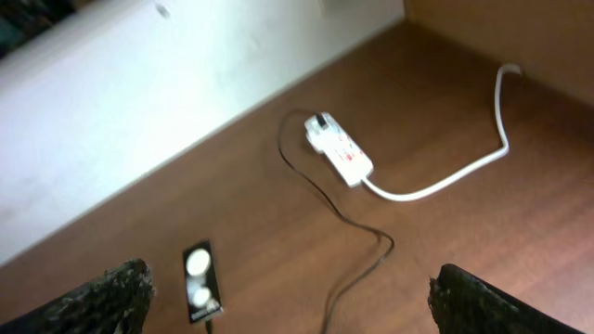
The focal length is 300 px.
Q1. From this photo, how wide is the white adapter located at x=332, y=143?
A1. Around 6.3 centimeters.

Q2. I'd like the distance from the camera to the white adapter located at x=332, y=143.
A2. Around 66.3 centimeters.

